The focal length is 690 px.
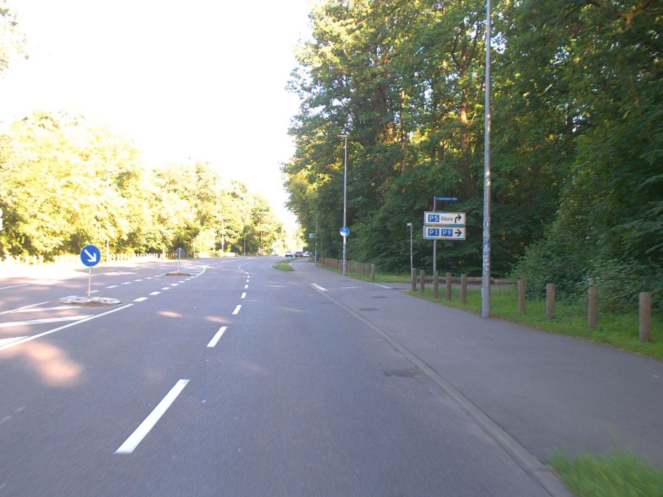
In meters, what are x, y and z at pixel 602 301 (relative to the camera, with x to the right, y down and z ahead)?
(5.47, 1.03, 14.08)

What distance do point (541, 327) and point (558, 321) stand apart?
0.46 metres

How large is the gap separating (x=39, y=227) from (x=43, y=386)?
43156 millimetres

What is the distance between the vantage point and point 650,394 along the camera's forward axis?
7.58 meters

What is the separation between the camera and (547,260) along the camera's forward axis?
837 inches

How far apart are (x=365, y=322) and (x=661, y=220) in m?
6.46

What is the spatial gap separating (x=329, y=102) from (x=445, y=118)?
12942 mm

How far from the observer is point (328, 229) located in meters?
68.5

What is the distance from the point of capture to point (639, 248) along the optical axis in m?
15.7

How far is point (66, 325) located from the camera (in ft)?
45.7

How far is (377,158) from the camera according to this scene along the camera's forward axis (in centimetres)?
4702

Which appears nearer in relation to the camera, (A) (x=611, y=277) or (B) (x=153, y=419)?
(B) (x=153, y=419)

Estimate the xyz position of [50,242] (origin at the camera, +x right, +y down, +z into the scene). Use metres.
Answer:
(-20.79, -0.45, 50.47)

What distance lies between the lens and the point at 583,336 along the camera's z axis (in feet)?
40.1

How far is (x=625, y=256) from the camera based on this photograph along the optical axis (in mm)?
15087

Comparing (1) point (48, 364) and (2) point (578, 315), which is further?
(2) point (578, 315)

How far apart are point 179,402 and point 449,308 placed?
1280 centimetres

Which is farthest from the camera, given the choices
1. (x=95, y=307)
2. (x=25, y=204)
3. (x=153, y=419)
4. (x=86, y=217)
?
(x=86, y=217)

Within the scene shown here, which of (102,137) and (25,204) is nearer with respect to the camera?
(25,204)

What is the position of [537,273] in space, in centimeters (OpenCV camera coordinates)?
(593, 68, 2009)

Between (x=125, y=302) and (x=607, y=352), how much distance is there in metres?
13.7

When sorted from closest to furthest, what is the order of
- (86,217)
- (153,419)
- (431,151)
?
1. (153,419)
2. (431,151)
3. (86,217)

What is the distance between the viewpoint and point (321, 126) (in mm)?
54848
